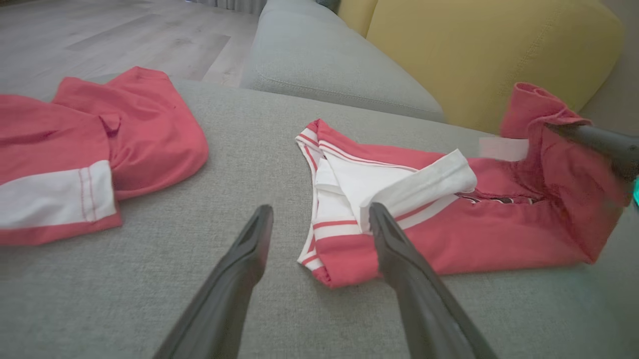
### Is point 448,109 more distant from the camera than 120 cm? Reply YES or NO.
NO

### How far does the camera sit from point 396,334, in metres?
0.156 m

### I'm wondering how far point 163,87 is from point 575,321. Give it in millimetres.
472 mm

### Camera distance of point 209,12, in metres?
2.589 m

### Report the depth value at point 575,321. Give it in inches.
7.6 in

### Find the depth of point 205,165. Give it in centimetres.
22.0 cm

